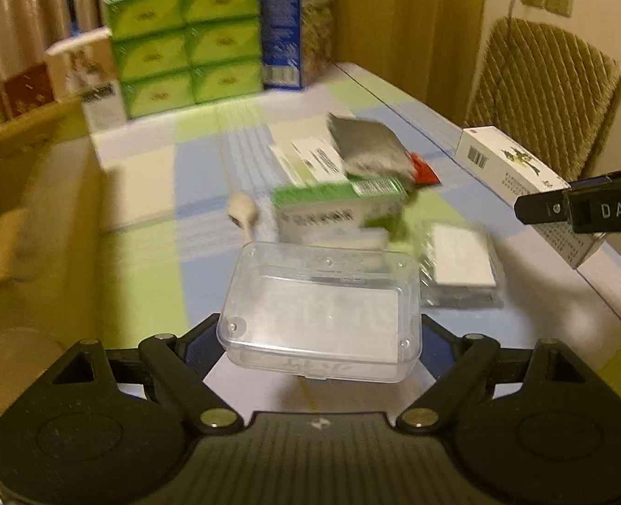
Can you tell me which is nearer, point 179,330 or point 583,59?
point 179,330

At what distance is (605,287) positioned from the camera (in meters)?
0.260

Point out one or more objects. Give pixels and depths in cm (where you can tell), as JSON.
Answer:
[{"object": "clear plastic case", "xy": [322, 311]}, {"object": "quilted chair", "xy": [544, 94], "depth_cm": 65.1}, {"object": "open cardboard carton", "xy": [27, 228], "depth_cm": 16.0}, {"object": "small red packet", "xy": [426, 170], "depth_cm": 39.3}, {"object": "grey foil pouch", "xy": [368, 145], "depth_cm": 35.5}, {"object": "white box", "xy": [85, 75], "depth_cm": 44.7}]

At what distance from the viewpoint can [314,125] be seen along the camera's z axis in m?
0.504

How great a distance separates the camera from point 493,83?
78.6 cm

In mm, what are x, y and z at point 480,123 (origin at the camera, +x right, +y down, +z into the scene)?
(504, -380, 879)

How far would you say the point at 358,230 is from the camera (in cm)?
30.1

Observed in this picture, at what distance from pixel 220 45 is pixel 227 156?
0.805ft

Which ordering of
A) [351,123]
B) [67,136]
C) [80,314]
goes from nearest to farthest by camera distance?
[80,314] < [67,136] < [351,123]

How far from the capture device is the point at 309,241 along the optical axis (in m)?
0.302

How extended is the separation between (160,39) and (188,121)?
6.31 inches

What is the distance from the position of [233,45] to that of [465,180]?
17.72 inches

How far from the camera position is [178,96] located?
0.553m

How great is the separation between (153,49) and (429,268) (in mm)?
554

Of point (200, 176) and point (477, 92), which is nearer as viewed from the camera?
point (200, 176)

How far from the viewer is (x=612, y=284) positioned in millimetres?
263

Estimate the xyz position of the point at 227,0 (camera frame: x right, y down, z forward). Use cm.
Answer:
(-14.4, -42.1, 45.3)

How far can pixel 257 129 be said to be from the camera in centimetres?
49.9
